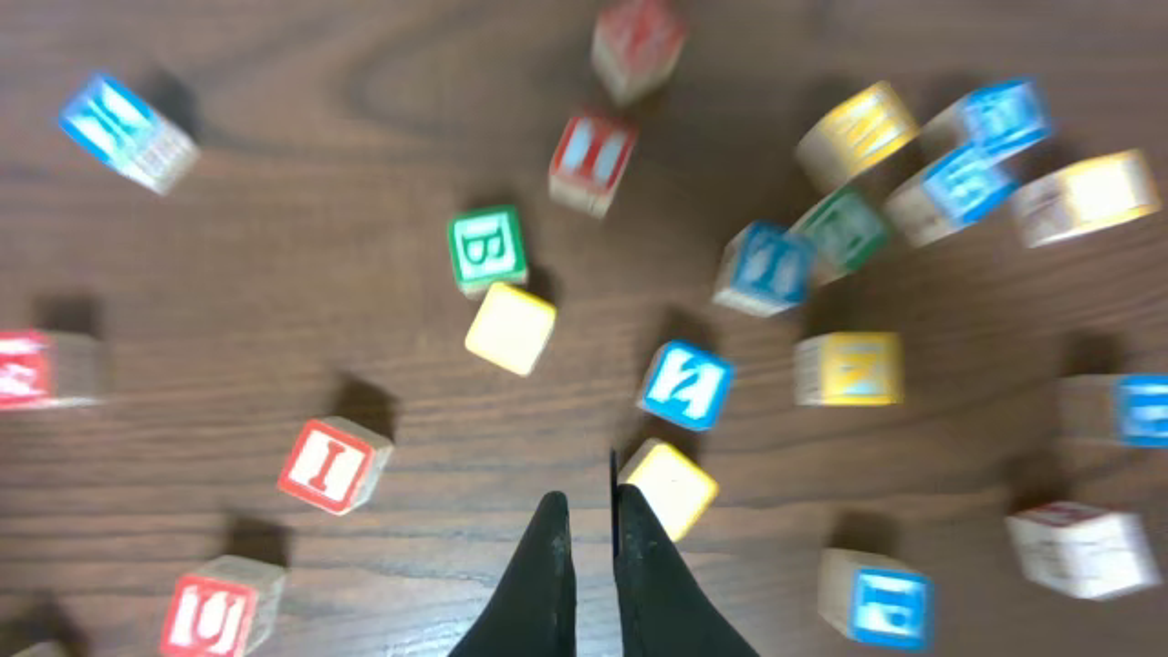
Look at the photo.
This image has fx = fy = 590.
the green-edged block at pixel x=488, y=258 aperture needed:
3.1 cm
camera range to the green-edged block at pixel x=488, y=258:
25.5 cm
